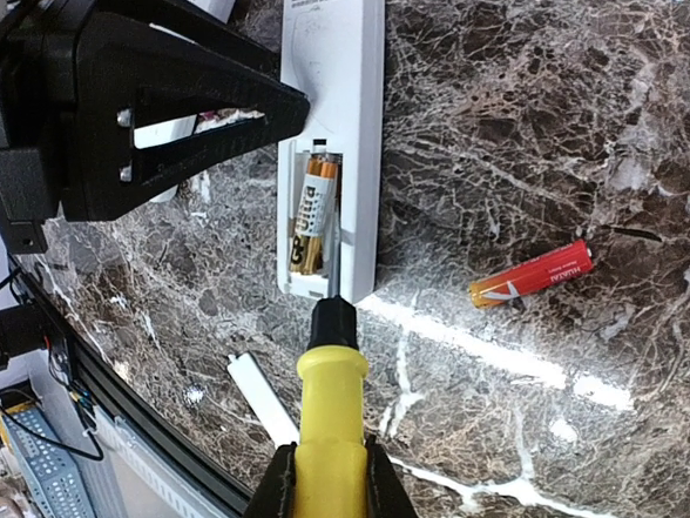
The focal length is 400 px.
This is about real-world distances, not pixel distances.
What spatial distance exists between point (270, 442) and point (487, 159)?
0.191 meters

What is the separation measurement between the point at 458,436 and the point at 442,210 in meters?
0.094

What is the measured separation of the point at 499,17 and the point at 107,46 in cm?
12.2

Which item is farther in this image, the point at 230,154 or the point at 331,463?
the point at 230,154

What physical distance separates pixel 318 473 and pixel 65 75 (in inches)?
4.31

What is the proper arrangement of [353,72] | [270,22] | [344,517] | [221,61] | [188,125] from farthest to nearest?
[188,125], [270,22], [353,72], [221,61], [344,517]

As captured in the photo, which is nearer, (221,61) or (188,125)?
(221,61)

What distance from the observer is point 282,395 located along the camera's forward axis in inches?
8.00

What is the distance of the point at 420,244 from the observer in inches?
5.85

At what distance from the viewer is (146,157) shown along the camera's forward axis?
0.391 feet

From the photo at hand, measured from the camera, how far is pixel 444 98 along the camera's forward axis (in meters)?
0.132

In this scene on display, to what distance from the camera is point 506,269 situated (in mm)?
128

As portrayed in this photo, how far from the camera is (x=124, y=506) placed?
420mm

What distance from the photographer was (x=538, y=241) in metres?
0.126

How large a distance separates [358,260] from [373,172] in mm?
32

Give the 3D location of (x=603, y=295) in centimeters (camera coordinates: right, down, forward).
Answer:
(8.7, 1.2, 11.6)

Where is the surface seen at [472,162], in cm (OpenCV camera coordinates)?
(4.4, -3.3, 13.2)

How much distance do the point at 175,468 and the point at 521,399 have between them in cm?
29.3

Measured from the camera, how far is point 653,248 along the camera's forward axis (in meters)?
0.105

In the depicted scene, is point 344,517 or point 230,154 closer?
point 344,517

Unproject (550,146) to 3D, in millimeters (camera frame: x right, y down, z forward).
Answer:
(68, -37, 117)

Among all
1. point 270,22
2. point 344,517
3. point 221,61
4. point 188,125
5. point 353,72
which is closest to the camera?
point 344,517

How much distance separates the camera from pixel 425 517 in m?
0.170
